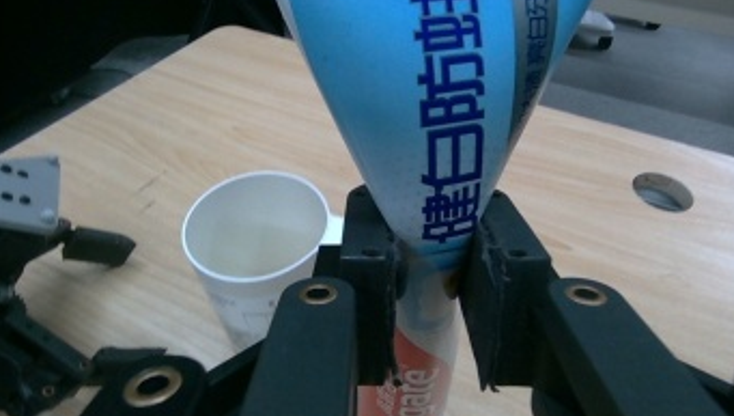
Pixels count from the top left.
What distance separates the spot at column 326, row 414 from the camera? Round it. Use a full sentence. The distance between the lens and the spot at column 326, row 414 is 5 centimetres.
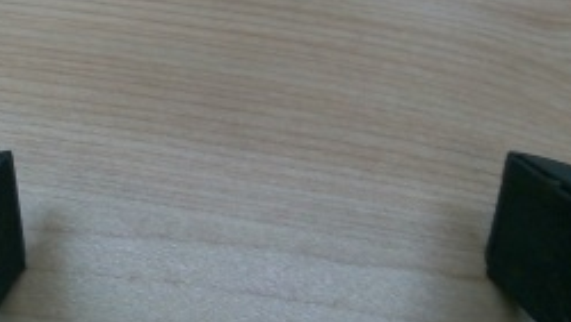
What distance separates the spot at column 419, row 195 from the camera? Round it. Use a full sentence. The distance between the lens and the spot at column 419, row 195 is 11 centimetres.
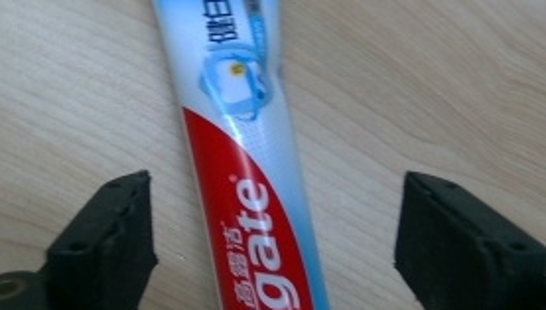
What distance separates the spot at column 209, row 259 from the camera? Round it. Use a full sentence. The distance between the lens and the spot at column 209, row 259 is 16 centimetres.
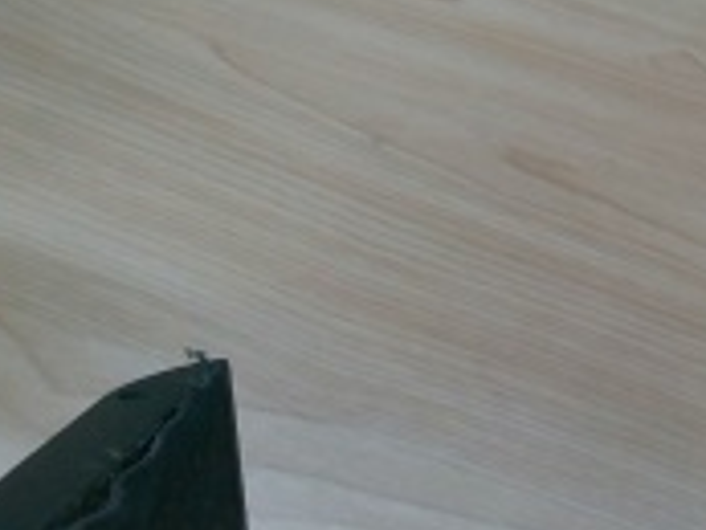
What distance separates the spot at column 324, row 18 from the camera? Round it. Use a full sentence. The distance between the lens and the spot at column 324, row 18 is 28 centimetres.
